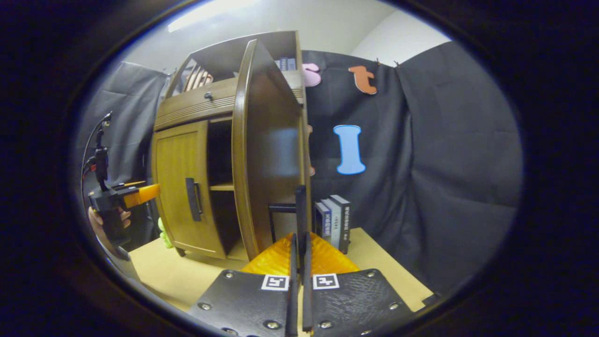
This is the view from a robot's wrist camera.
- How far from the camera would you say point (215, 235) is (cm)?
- Around 37.2 cm.
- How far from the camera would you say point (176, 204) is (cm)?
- Around 36.0 cm.
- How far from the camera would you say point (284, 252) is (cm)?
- Around 10.1 cm.
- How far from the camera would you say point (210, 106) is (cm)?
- Around 34.3 cm.
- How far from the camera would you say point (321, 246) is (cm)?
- Around 11.0 cm.
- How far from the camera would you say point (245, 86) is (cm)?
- Around 13.2 cm.
